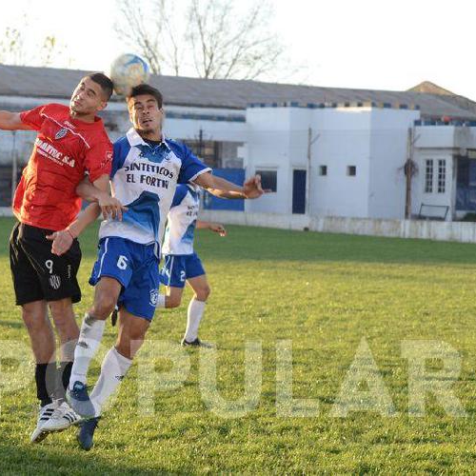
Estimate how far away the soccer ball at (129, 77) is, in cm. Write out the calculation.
Opposite edges: (113, 83), (147, 60)
True size ~ 25.0 cm
Size in pixels = sqrt((147 - 113)**2 + (83 - 60)**2) = 41 px
Focal length ~ 1100 px
Depth = focal length * true size / size in pixels = 1100 * 25.0 / 41 = 670.7 cm
